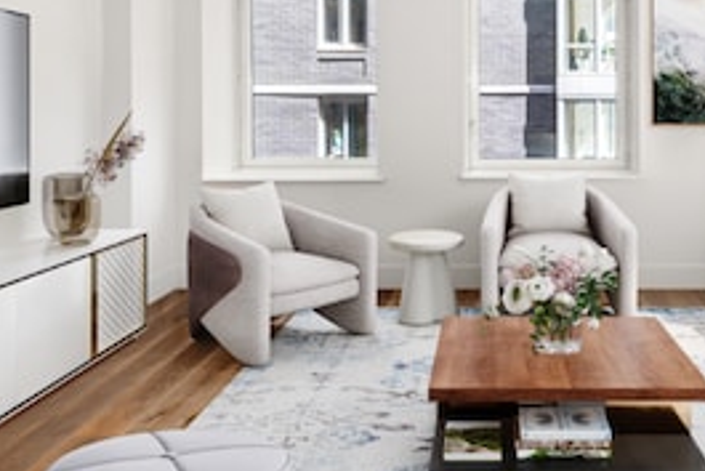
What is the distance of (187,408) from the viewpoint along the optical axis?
405cm

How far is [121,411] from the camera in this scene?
4061mm

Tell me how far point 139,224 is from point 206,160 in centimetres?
82

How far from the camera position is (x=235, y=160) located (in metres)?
6.75

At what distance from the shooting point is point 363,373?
439 centimetres

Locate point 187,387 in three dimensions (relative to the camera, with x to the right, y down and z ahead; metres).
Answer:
(-0.69, 0.64, 4.33)

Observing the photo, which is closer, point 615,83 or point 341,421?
point 341,421

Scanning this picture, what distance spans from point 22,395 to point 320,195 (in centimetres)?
267

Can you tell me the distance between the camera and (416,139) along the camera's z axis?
20.1 feet

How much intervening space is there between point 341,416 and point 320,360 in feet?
2.65

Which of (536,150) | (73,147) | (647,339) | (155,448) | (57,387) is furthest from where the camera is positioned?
(536,150)

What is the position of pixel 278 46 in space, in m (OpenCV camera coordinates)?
(-0.51, -1.33, 6.61)

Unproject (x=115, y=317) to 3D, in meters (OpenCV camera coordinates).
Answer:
(-1.12, 0.38, 4.87)

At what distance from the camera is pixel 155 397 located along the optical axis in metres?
4.21

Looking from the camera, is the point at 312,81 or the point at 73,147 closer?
the point at 73,147

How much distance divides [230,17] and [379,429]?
3.78m

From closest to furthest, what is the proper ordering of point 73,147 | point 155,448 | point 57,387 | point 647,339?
1. point 155,448
2. point 647,339
3. point 57,387
4. point 73,147

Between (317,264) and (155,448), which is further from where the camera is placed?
(317,264)

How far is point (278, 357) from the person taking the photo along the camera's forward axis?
186 inches

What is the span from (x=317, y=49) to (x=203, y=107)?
2.93ft

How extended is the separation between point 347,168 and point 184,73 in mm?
1249

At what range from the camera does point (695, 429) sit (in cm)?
348

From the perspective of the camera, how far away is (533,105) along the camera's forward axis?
20.9 ft
